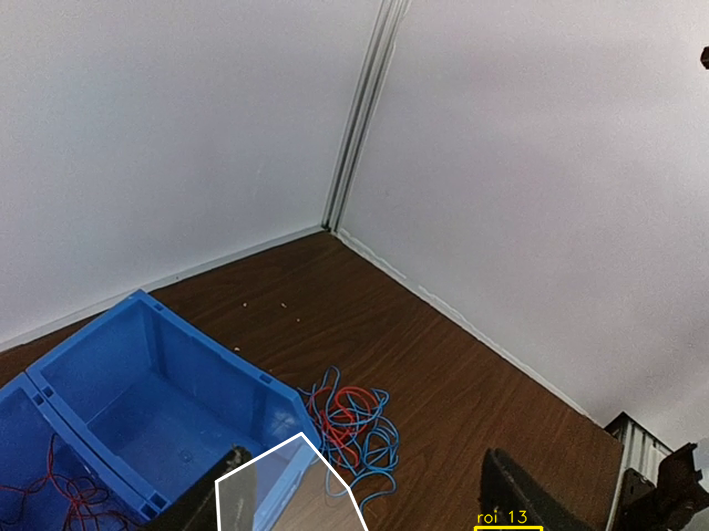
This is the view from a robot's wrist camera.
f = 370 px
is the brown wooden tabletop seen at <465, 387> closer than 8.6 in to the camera nope
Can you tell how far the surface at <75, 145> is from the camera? around 12.7 in
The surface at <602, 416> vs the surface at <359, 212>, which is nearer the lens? the surface at <602, 416>
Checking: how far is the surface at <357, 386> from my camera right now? around 18.4 in
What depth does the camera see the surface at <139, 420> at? around 13.1 in
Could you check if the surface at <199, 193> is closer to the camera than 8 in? nope
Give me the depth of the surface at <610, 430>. around 21.7 in
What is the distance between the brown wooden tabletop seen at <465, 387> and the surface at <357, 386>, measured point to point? around 6.5 in
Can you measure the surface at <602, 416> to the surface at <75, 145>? around 35.6 in
